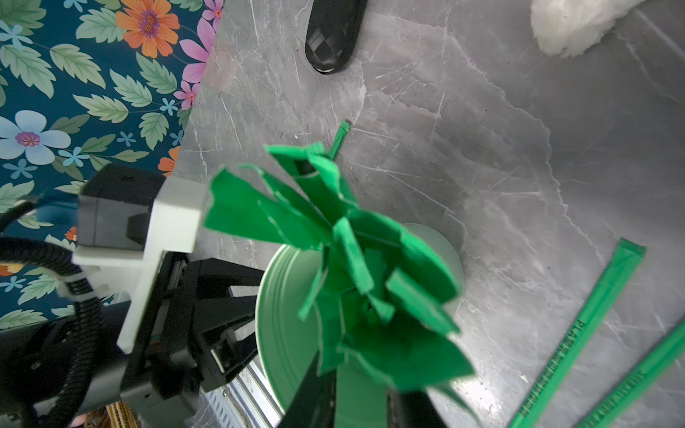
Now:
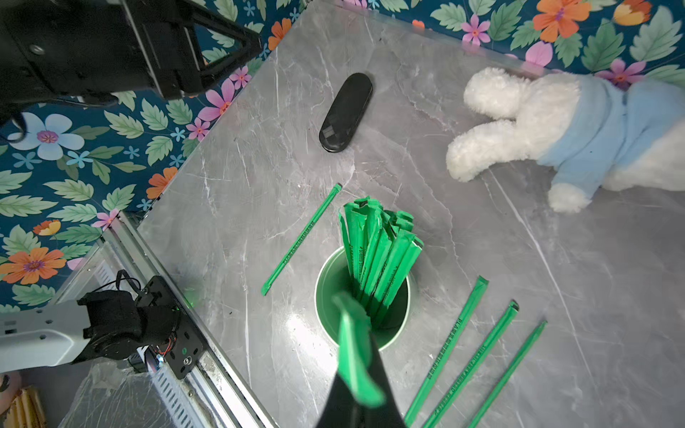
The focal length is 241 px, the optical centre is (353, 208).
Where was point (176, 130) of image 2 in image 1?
[164, 101]
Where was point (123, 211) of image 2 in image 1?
hidden
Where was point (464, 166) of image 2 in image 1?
[577, 15]
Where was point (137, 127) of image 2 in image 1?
[118, 107]
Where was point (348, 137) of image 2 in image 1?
[348, 40]
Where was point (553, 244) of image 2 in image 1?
out of view
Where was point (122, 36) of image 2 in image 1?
moved
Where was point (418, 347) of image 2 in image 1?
[498, 364]
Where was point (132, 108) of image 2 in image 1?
[102, 85]
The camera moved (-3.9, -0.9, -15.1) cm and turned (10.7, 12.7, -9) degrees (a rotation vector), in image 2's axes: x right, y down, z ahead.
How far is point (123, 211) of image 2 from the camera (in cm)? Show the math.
In image 1: hidden, so can't triangulate
Depth ≈ 61.0 cm
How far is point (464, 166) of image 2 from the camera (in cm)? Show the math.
In image 1: (577, 15)
Lens distortion: small, but non-square pixels can throw off triangulation
Depth ≈ 36.7 cm
